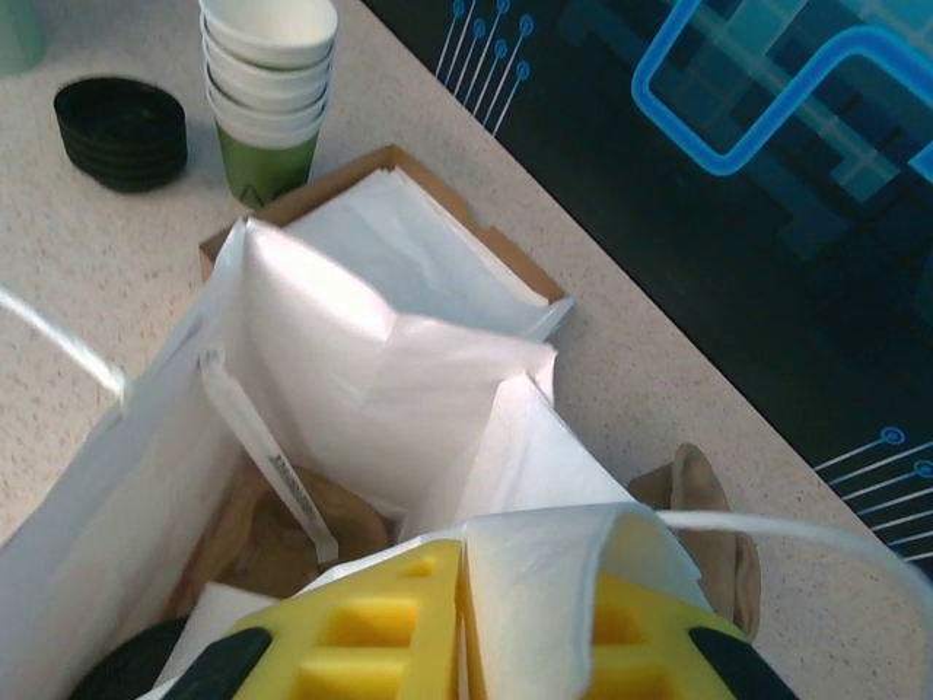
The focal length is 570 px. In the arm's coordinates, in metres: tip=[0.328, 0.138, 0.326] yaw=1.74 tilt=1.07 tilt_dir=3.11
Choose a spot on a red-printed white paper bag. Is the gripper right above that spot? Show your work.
Red-printed white paper bag: pixel (363, 381)
Going straight down, the gripper lands at: (477, 567)
Offset right in the image ~ -0.010 m
Offset up in the image ~ 0.088 m
Image right, in the arm's axes = (cos(yaw), sin(yaw)) = (cos(1.74), sin(1.74)) = (-0.168, 0.986)
Image up, in the arm's axes = (-sin(yaw), cos(yaw)) = (-0.986, -0.168)
Move = offset right * image right + offset up * image up = -0.010 * (-0.168, 0.986) + 0.088 * (-0.986, -0.168) = (-0.085, -0.025) m
Goal = tip + move = (0.328, 0.138) + (-0.085, -0.025) = (0.243, 0.113) m
Distance to move = sqrt((-0.085)**2 + (-0.025)**2) = 0.089 m
Lined up (within 0.02 m)? 0.089 >= 0.02, so no
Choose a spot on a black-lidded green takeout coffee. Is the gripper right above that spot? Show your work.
Black-lidded green takeout coffee: pixel (123, 668)
Going straight down, the gripper lands at: (477, 567)
Offset right in the image ~ -0.086 m
Offset up in the image ~ -0.001 m
Image right, in the arm's axes = (cos(yaw), sin(yaw)) = (cos(1.74), sin(1.74)) = (-0.168, 0.986)
Image up, in the arm's axes = (-sin(yaw), cos(yaw)) = (-0.986, -0.168)
Move = offset right * image right + offset up * image up = -0.086 * (-0.168, 0.986) + (-0.001) * (-0.986, -0.168) = (0.015, -0.085) m
Goal = tip + move = (0.328, 0.138) + (0.015, -0.085) = (0.343, 0.053) m
Distance to move = sqrt(0.015**2 + (-0.085)**2) = 0.086 m
Lined up (within 0.02 m)? 0.086 >= 0.02, so no
